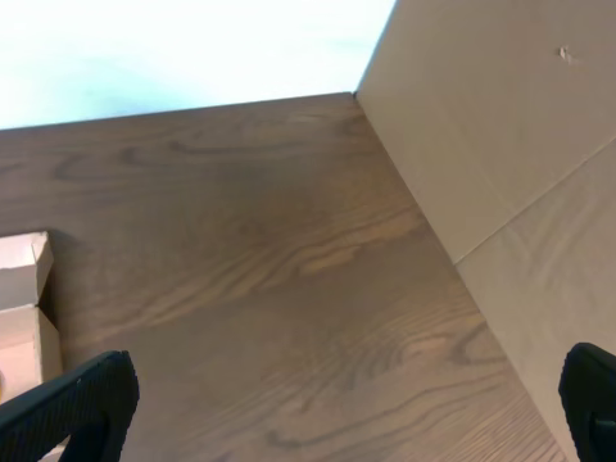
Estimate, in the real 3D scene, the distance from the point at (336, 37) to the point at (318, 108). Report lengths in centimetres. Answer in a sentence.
The straight-line distance between the point at (336, 37) and the point at (318, 108) is 14.3 centimetres.
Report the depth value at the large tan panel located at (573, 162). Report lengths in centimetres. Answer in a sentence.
Seen from the camera, the large tan panel located at (573, 162) lies at a depth of 48.3 centimetres.
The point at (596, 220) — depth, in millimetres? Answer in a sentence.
The distance from the camera to the point at (596, 220) is 475 millimetres.
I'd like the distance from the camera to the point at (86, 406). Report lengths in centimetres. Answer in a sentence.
From where the picture was taken, the point at (86, 406) is about 8.0 centimetres away.
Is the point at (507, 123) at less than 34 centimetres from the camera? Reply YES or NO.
NO
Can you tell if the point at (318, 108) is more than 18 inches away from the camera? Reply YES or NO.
YES
